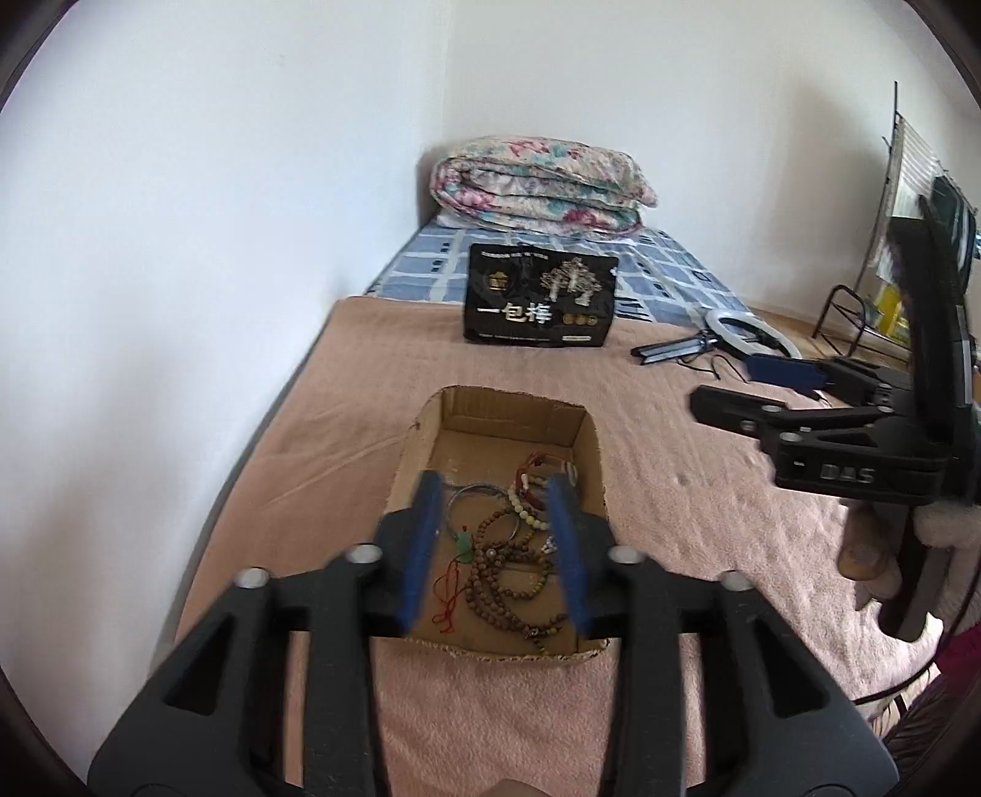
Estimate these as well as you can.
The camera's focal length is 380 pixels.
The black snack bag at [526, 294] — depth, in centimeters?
55.3 centimeters.
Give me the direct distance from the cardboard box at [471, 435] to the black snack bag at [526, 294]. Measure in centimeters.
24.4 centimeters.
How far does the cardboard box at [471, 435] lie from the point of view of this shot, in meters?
0.423 meters.
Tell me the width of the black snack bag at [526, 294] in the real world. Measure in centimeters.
15.0 centimeters.
